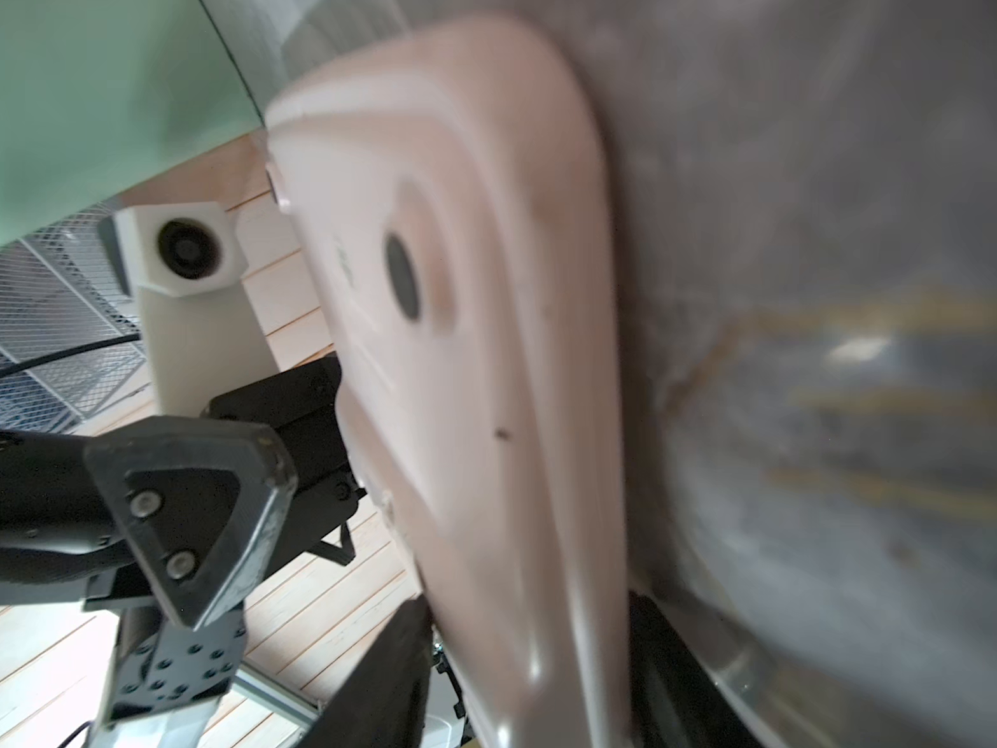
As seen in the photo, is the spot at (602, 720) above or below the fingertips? below
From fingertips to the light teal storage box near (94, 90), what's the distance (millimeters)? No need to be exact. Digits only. 249
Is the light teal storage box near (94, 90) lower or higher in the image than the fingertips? higher
